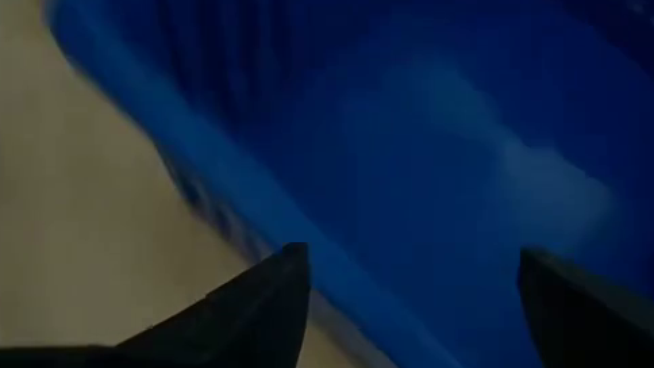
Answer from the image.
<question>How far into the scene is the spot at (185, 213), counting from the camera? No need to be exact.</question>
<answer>39 centimetres.</answer>
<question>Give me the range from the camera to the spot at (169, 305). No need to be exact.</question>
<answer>35 centimetres.</answer>
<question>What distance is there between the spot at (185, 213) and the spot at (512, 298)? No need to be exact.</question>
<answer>28 centimetres.</answer>
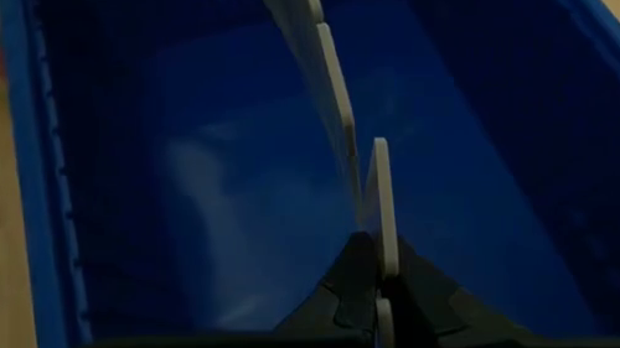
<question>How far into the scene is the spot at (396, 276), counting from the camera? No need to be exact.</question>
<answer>8 centimetres.</answer>
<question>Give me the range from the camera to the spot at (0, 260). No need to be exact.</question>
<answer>43 centimetres.</answer>
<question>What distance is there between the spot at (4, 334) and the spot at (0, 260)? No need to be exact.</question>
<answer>8 centimetres.</answer>
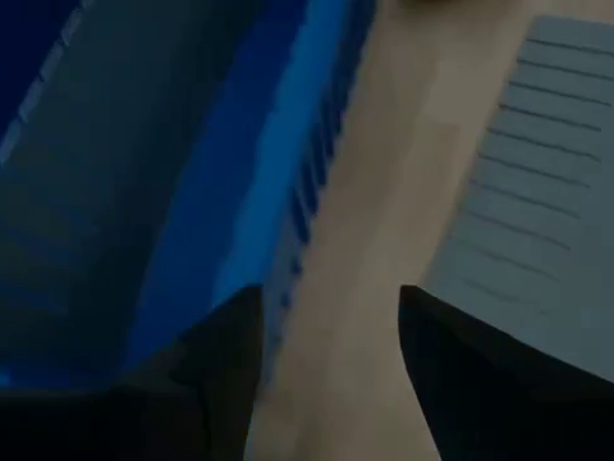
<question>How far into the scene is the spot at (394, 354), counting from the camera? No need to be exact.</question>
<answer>34 centimetres.</answer>
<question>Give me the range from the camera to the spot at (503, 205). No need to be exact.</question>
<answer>38 centimetres.</answer>
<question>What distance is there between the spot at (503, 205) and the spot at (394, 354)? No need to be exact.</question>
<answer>17 centimetres.</answer>
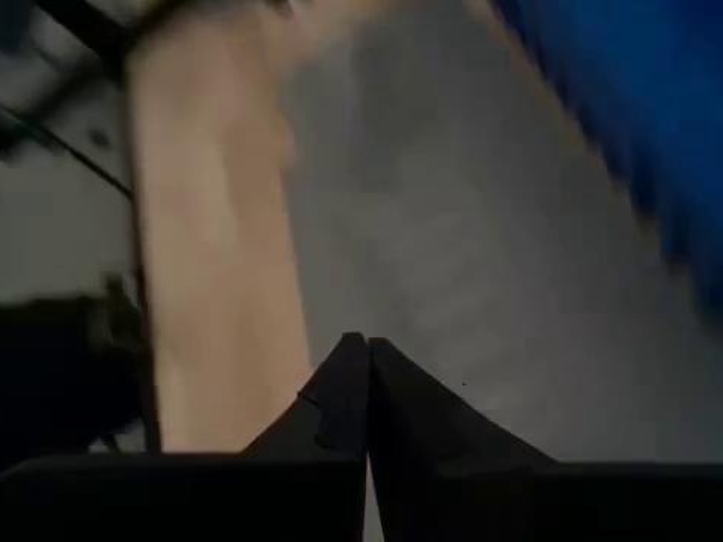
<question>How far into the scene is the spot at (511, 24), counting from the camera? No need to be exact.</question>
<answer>40 centimetres.</answer>
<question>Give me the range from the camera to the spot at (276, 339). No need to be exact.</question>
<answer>39 centimetres.</answer>
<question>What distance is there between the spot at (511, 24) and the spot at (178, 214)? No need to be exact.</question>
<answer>35 centimetres.</answer>
